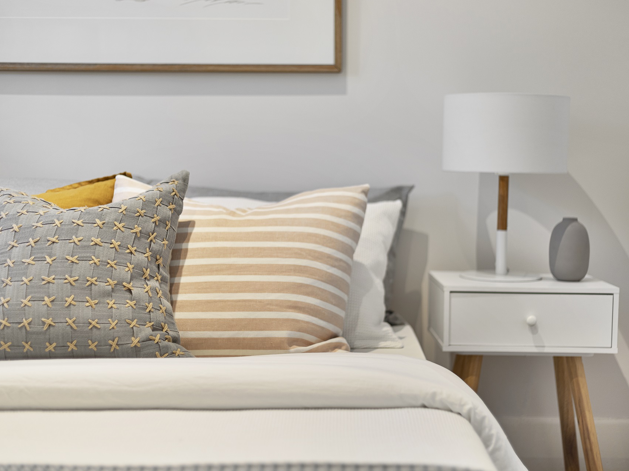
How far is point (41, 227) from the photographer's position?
1136mm

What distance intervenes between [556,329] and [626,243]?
56cm

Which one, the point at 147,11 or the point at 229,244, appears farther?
the point at 147,11

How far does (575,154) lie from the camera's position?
1909 mm

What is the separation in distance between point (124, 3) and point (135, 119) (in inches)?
15.8

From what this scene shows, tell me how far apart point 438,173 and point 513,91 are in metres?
0.39

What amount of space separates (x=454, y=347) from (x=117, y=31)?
61.8 inches

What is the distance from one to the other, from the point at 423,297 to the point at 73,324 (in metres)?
1.26

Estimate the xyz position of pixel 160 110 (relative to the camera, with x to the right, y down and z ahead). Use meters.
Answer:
(-0.56, -0.45, 1.97)

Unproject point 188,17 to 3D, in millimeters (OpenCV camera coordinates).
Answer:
(-440, -764, 1903)

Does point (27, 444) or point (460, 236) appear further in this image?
point (460, 236)

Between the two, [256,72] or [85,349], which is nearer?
[85,349]

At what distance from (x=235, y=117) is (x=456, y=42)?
2.72ft

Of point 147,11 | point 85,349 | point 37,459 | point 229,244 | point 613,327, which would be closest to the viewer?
point 37,459

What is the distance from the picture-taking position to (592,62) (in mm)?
1879

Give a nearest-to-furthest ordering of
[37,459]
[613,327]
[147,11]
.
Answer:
[37,459] < [613,327] < [147,11]

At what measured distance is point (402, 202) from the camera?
1.86 m

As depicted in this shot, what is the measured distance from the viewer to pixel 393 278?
1911 mm

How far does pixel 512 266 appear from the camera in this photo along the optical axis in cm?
196

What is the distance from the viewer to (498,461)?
2.64 feet

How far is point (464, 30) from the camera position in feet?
6.21

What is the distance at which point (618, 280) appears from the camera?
1.93 metres

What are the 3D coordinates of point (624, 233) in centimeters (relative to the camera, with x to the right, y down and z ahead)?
(111, -1, 192)
